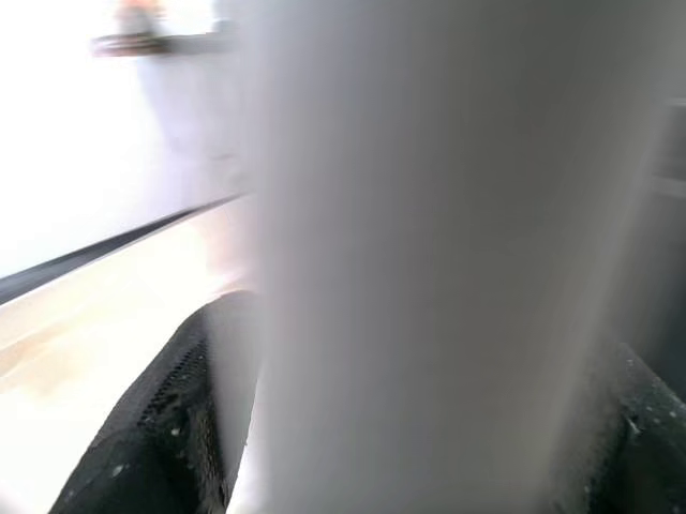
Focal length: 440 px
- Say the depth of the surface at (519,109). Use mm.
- 38 millimeters.
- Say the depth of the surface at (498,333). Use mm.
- 45 millimeters.
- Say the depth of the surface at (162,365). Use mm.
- 67 millimeters.
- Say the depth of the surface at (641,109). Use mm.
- 46 millimeters.
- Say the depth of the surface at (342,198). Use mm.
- 43 millimeters.
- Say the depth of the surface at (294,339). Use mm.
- 49 millimeters.
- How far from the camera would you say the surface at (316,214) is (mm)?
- 44 millimeters.
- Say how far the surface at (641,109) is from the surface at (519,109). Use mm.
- 18 millimeters.
